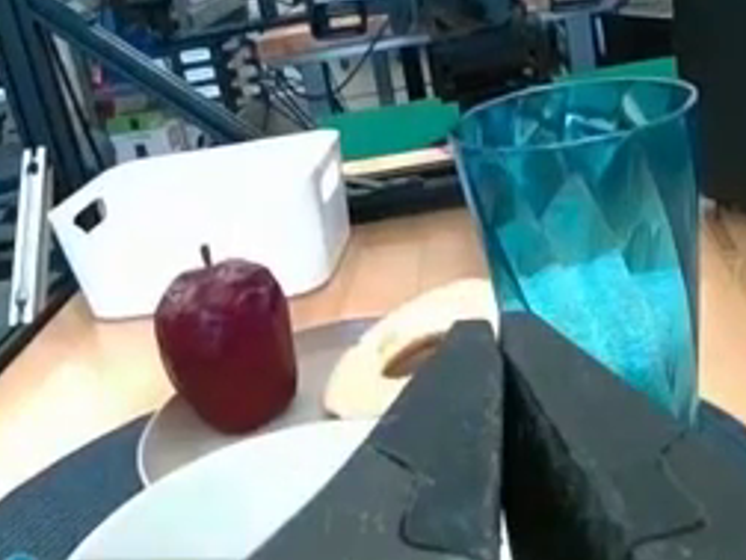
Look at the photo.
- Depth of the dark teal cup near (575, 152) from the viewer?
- 0.31 m
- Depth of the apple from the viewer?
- 0.47 m
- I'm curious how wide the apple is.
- 0.08 m
